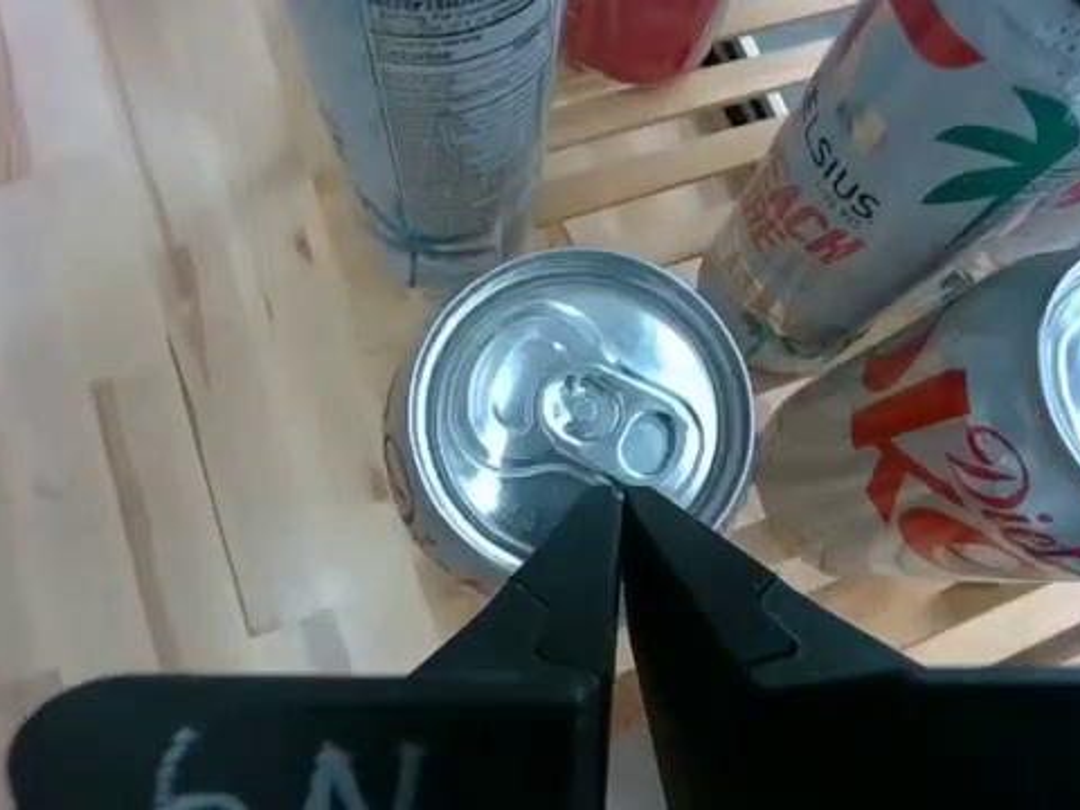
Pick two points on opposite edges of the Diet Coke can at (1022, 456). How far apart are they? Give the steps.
Actual size ≈ 6.0 cm
Opposite edges: (1022, 262), (1022, 579)
Size in the image = 579 − 262 = 317 px
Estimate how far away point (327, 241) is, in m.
0.42
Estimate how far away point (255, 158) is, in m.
0.42
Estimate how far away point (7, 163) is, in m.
0.41
